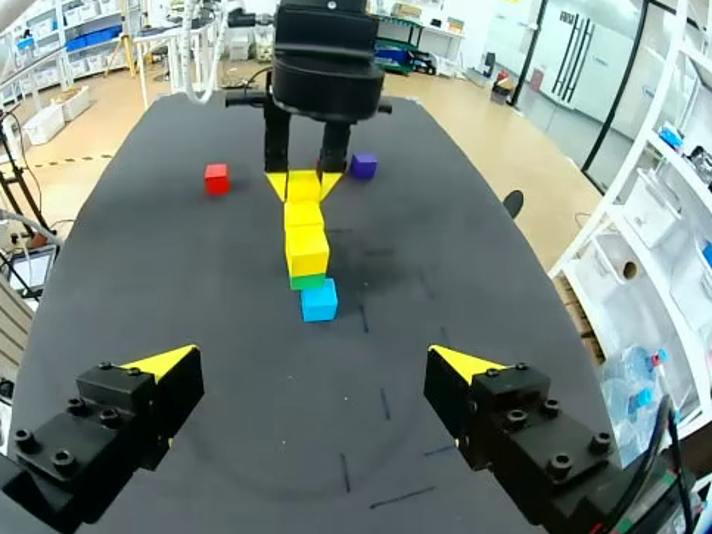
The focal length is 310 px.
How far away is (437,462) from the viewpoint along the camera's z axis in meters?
0.232

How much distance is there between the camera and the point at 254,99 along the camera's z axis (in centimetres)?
20.4

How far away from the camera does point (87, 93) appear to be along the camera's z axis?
1.903 m

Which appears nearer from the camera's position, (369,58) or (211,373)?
(369,58)

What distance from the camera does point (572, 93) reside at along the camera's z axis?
2686 mm

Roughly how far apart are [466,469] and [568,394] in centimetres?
16.8

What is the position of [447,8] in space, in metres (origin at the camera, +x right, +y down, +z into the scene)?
(1.384, -3.479, 3.043)

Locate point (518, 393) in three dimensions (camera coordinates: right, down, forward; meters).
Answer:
(0.043, 0.033, 0.068)

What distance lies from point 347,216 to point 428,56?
435.1cm

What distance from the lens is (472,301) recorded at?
13.90 inches

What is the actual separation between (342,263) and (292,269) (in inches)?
4.39

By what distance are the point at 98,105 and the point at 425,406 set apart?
357.7 centimetres

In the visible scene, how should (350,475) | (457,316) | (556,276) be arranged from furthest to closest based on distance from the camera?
(556,276), (457,316), (350,475)

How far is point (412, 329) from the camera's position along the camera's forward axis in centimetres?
31.6

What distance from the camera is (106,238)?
0.989ft

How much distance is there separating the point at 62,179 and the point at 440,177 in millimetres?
2277

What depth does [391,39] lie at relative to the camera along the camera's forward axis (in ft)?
10.914

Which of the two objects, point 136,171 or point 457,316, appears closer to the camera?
point 457,316

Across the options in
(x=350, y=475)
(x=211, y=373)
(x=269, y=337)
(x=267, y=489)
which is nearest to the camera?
(x=267, y=489)

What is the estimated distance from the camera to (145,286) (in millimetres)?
278

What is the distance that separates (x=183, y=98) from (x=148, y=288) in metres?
0.546

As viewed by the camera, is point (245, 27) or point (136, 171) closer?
point (245, 27)

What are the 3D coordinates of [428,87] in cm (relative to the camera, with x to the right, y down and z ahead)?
(92.8, -213.7, 326.1)
